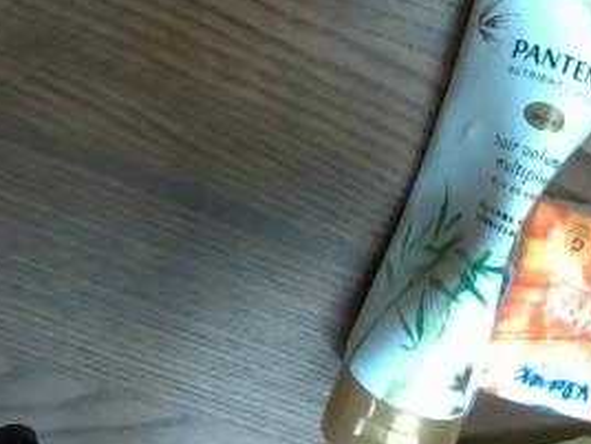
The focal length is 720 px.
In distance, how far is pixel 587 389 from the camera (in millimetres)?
249

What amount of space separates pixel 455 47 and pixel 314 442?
0.167 metres

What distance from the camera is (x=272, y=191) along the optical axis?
262 mm

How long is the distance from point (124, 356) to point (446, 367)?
0.129 meters

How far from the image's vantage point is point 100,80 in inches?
9.92

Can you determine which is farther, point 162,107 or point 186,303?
point 186,303

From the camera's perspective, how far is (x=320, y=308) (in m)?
0.276

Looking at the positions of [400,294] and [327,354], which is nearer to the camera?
[400,294]

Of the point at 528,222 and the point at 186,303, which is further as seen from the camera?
the point at 186,303

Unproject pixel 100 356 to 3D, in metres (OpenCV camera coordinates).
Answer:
(-0.072, 0.051, 0.287)

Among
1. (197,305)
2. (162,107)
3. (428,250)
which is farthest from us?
(197,305)

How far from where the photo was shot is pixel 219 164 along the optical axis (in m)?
0.259

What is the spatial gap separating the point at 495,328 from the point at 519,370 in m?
0.036

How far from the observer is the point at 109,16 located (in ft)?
0.803

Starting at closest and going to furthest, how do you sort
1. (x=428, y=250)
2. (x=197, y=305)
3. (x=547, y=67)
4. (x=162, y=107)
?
(x=547, y=67) < (x=428, y=250) < (x=162, y=107) < (x=197, y=305)

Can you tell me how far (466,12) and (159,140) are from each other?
0.374 feet

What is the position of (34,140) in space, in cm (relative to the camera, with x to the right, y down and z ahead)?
(-8.7, -2.8, 26.0)

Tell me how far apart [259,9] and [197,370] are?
138 millimetres

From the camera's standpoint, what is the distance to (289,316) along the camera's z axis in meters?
0.278

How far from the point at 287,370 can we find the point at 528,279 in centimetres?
10.2

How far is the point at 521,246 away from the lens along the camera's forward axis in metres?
0.236

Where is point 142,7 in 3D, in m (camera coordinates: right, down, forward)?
(-0.049, -0.070, 0.243)

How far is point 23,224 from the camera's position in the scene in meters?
0.271
